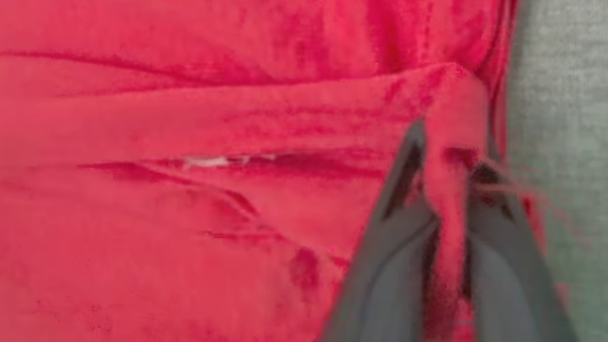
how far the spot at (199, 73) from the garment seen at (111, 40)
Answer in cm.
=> 2.5 centimeters
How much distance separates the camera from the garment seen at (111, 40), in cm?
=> 13.8 centimeters
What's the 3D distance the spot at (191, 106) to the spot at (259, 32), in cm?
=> 2.1 centimeters
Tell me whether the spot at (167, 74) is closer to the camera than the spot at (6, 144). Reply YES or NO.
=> YES
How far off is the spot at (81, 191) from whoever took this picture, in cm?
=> 15.4 centimeters
